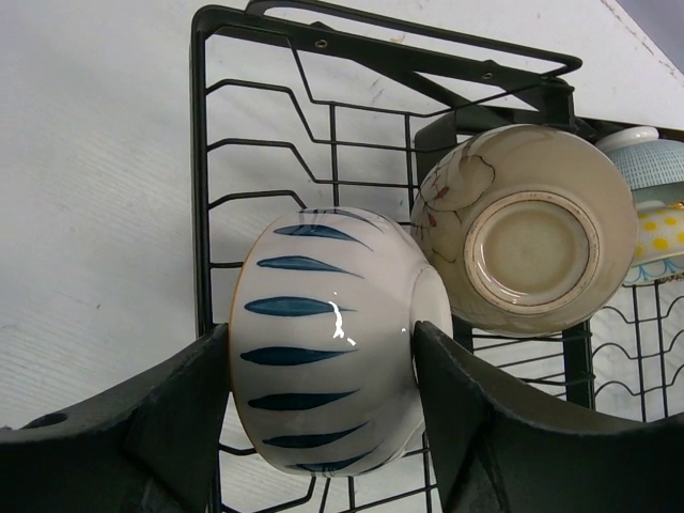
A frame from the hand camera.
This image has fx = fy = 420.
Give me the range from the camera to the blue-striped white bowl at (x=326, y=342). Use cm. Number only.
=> 12.5
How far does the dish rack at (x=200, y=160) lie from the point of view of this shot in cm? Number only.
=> 15.2
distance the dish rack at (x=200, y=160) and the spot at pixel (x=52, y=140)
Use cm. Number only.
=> 15.2
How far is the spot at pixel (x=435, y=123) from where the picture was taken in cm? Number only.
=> 29.7
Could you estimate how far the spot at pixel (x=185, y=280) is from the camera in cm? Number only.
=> 26.6
